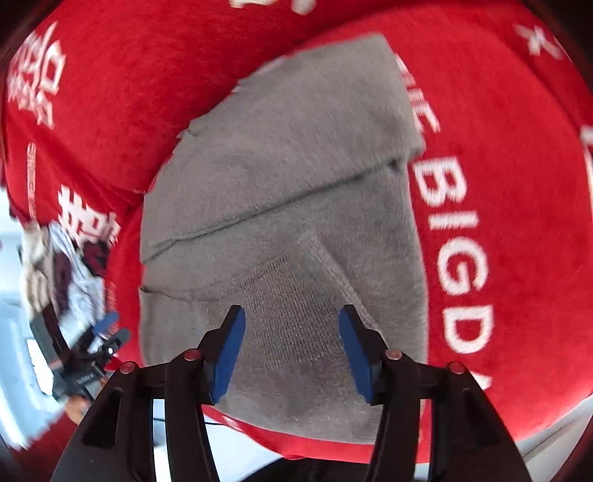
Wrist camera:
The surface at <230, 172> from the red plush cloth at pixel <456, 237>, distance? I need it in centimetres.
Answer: approximately 23 cm
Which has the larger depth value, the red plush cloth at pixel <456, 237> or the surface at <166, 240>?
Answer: the surface at <166, 240>
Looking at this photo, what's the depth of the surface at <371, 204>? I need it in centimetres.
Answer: approximately 15 cm
